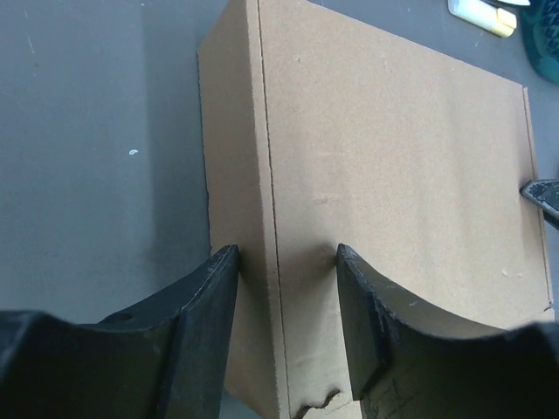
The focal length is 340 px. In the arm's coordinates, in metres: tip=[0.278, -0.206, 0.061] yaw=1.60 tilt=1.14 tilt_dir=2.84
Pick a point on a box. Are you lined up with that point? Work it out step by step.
Box: at (350, 134)
Going straight down, the gripper lands at: (286, 253)
Error right in the picture ≈ 0.027 m
Error up in the picture ≈ 0.056 m
Picture right, in the arm's axes = (cos(yaw), sin(yaw)) = (cos(1.60), sin(1.60)) = (-0.029, 1.000)
Picture up, in the arm's axes = (-sin(yaw), cos(yaw)) = (-1.000, -0.029)
Move = error right · picture right + error up · picture up = 0.027 · (-0.029, 1.000) + 0.056 · (-1.000, -0.029) = (-0.057, 0.025) m
Goal = tip + move = (0.278, -0.206) + (-0.057, 0.025) = (0.221, -0.181) m
Length of the move = √((-0.057)² + 0.025²) = 0.062 m
Lined up (within 0.02 m)? 0.062 ≥ 0.02, so no
